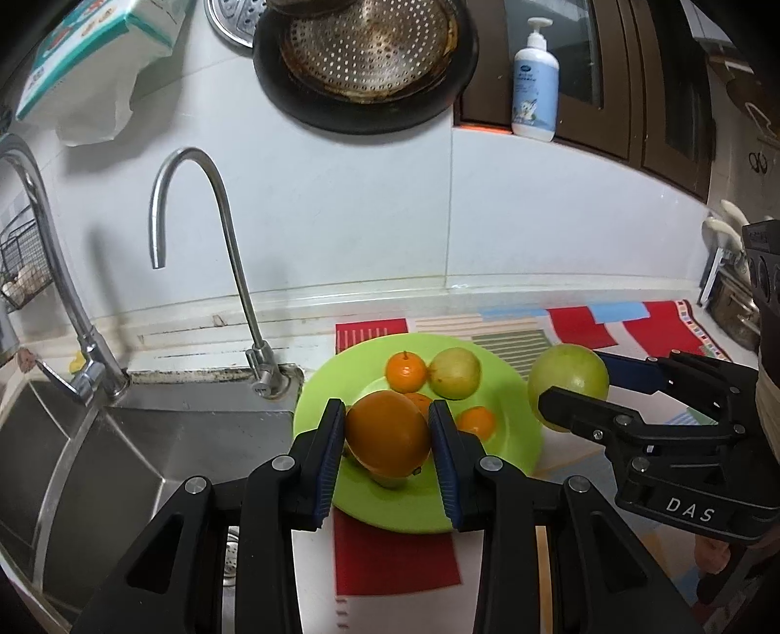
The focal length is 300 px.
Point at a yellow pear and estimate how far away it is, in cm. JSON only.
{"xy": [456, 373], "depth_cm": 25.6}
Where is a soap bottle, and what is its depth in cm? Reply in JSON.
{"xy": [534, 92], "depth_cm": 24.4}
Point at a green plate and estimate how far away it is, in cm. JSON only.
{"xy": [507, 419], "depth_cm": 24.7}
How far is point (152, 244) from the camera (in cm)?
10.8
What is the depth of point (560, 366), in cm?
13.8
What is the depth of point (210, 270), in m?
0.331
